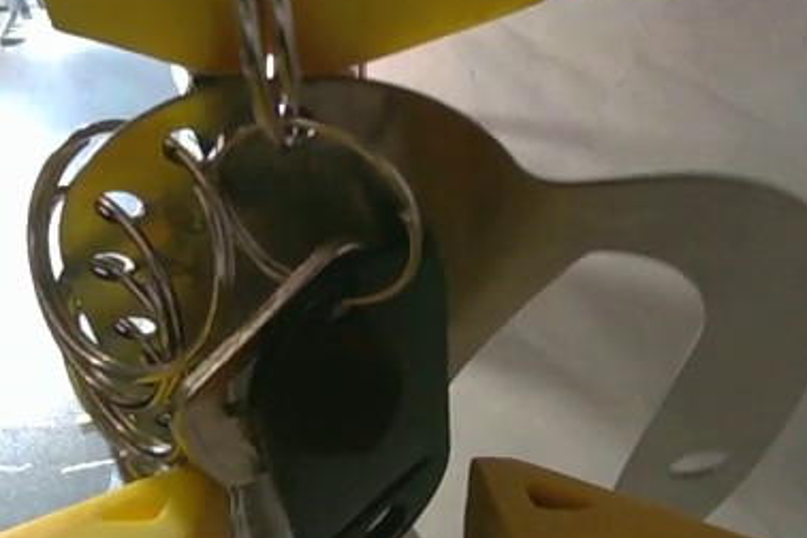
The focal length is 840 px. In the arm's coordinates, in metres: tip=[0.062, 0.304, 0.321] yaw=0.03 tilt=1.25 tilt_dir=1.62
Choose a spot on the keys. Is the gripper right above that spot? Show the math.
Keys: at (325, 415)
Going straight down, the gripper lands at: (345, 509)
Offset right in the picture ≈ -0.001 m
Offset up in the picture ≈ 0.002 m
Picture right, in the arm's axes = (cos(yaw), sin(yaw)) = (cos(0.03), sin(0.03)) = (1.000, 0.030)
Picture up, in the arm's axes = (-sin(yaw), cos(yaw)) = (-0.030, 1.000)
Move = offset right × picture right + offset up × picture up = -0.001 × (1.000, 0.030) + 0.002 × (-0.030, 1.000) = (-0.001, 0.002) m
Goal = tip + move = (0.062, 0.304) + (-0.001, 0.002) = (0.061, 0.306) m
Length of the move = √((-0.001)² + 0.002²) = 0.002 m
Lined up (within 0.02 m)? 0.002 < 0.02, so yes
